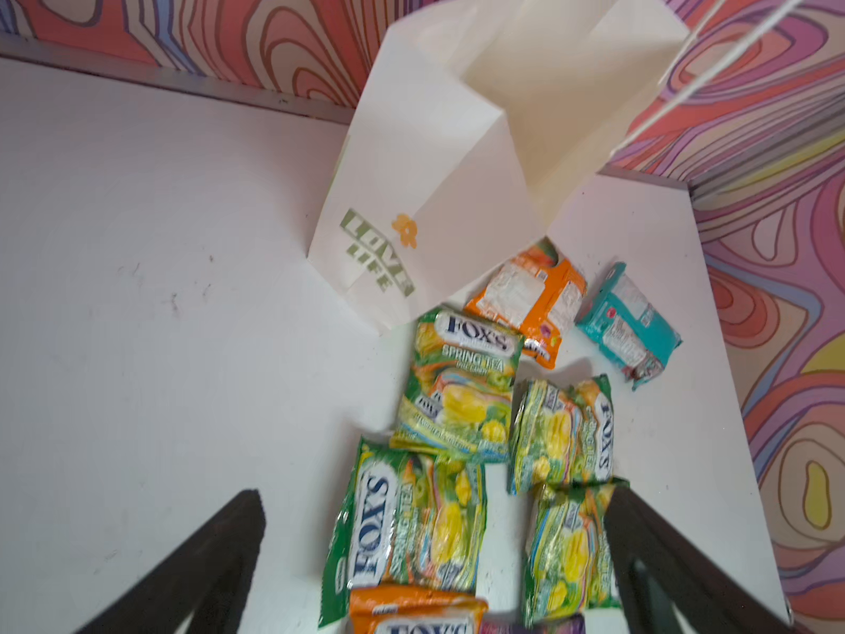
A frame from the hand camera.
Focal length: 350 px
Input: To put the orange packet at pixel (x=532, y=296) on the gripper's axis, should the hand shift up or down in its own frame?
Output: down
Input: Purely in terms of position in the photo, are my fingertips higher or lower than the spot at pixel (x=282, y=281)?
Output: lower
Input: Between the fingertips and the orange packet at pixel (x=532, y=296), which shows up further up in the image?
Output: the orange packet at pixel (x=532, y=296)
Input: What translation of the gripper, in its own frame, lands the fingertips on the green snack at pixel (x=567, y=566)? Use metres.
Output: 0.151 metres to the right, 0.306 metres down, 0.159 metres forward
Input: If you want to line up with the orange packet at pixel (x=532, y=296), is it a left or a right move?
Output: right
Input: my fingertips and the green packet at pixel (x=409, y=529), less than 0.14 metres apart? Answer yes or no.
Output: no
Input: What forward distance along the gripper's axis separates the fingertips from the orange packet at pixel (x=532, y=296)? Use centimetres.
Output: 33.4 centimetres
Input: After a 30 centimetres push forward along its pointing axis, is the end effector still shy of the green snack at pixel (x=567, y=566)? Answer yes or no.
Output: no
